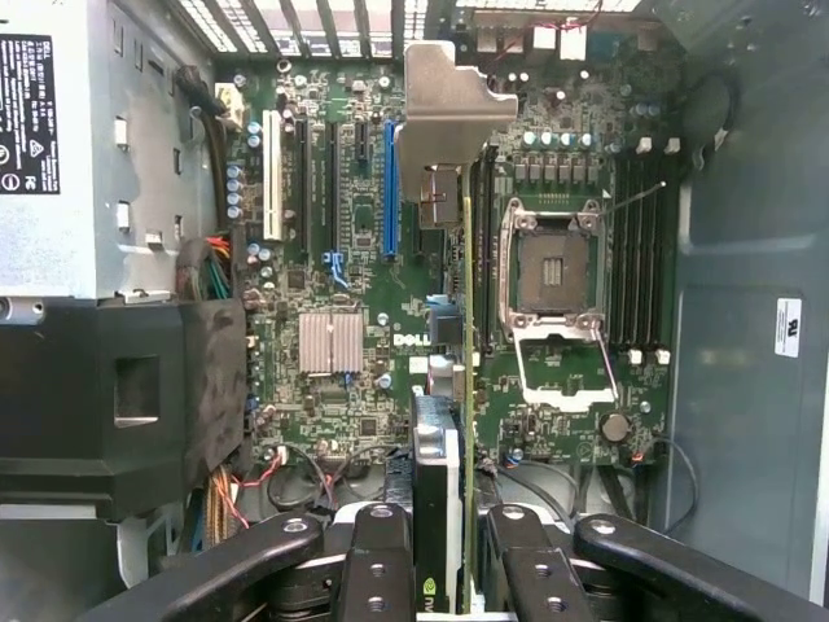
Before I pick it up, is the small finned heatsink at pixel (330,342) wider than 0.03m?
Yes.

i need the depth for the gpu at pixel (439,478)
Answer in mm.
120mm.

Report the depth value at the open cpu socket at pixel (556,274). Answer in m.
0.364m.

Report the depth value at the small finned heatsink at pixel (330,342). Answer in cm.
35.8cm.

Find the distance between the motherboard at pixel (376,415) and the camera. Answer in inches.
14.5in.

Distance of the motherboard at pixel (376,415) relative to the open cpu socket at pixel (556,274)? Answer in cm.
16.4cm.

